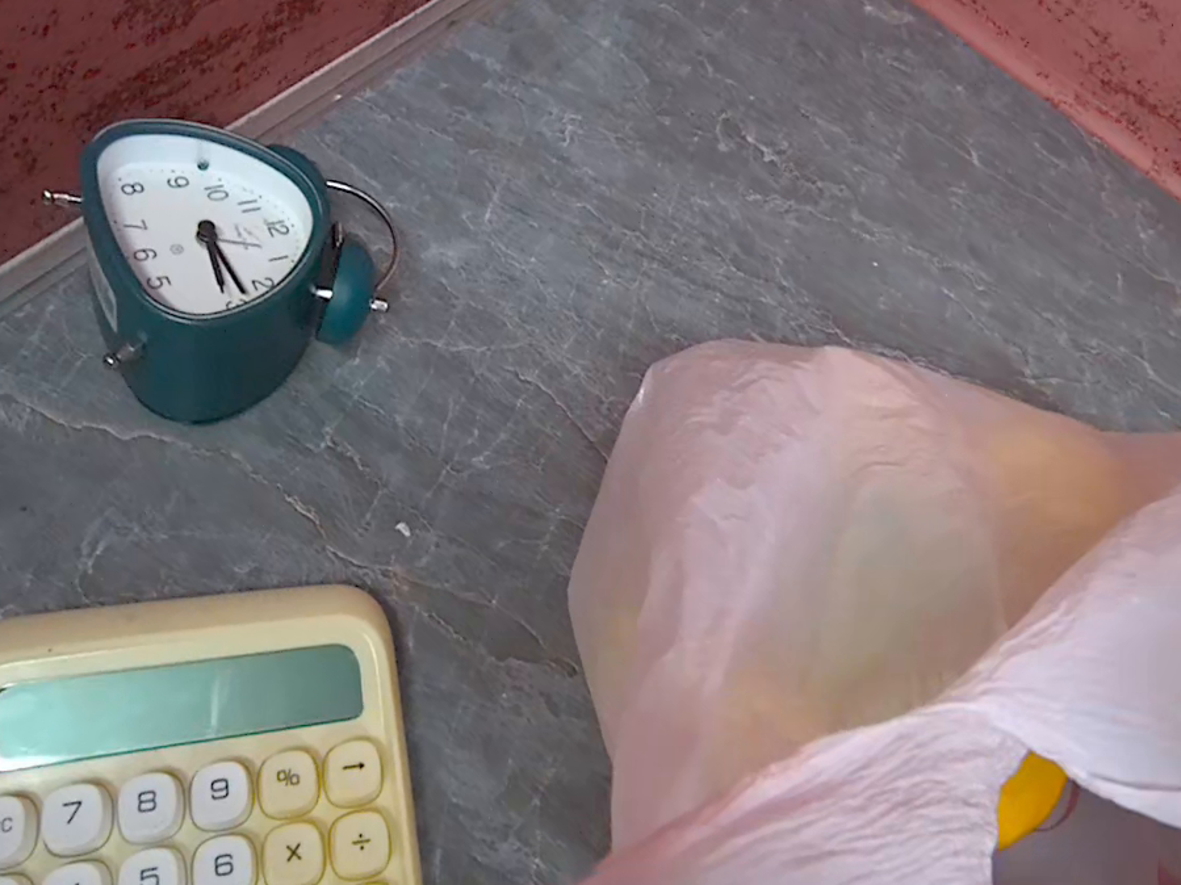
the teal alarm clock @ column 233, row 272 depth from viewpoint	29.8 cm.
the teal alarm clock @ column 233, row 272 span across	9.9 cm.
